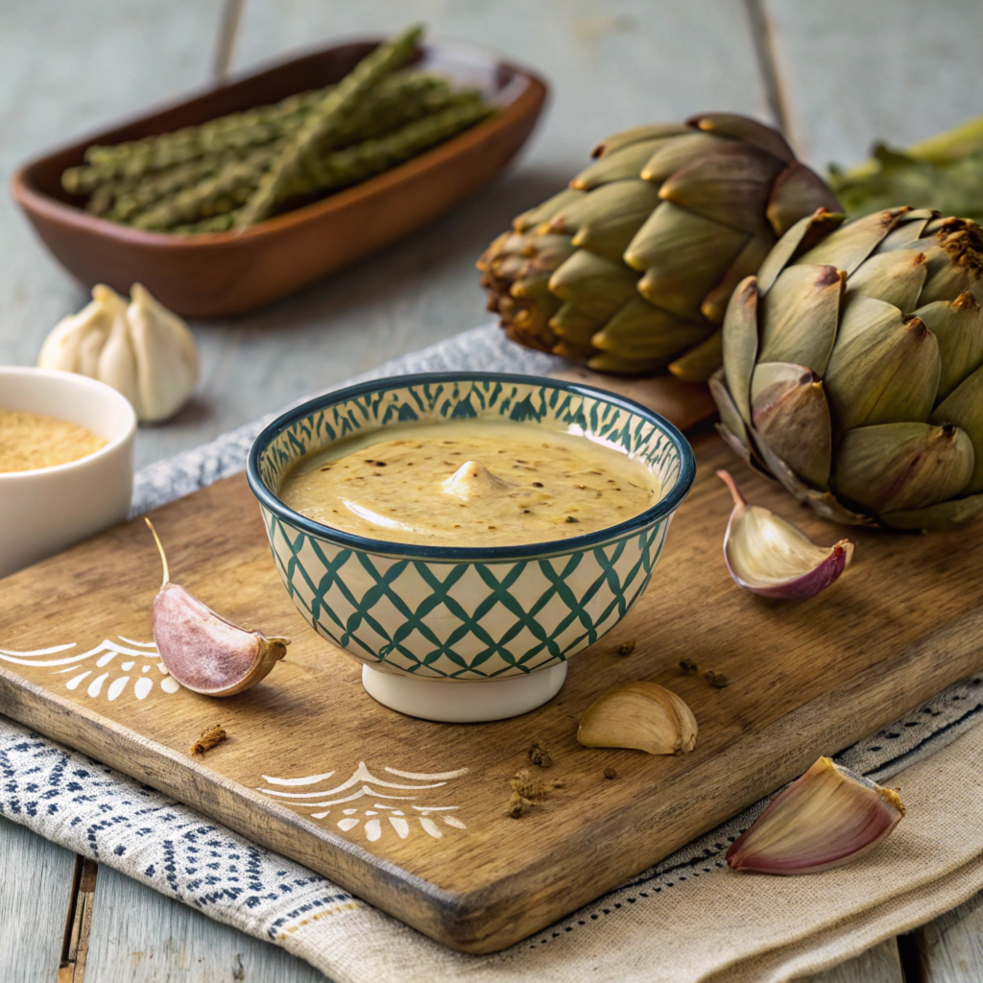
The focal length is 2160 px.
what is distance of the artichoke located at 649,246 to the camera
Reply in plain English.
Maybe 0.677 m.
how far apart the wooden serving bowl located at 294,232 and pixel 792,31
Reply in plain English.
It comes to 0.427 m.
Tell me the distance from the viewpoint to the wooden serving bowl located at 294,232. Reply in plain English.
I'd say 0.810 m.
Is it the case that pixel 6,319 lies farther from the camera than the garlic clove located at 818,823? Write 1 for yes and 0 for no.
1
How long would a straight line from the garlic clove located at 818,823 to the bundle of asparagus located at 277,149 be? Reply in plain English.
0.434 m
Which object has the greater depth, the green lattice pattern bowl located at 467,581 or the bundle of asparagus located at 277,149? Reply in plain English.
The more distant is the bundle of asparagus.
How far is pixel 210,713 from me, looking through this camera? Reply in plain English.
Roughly 0.560 m from the viewpoint.
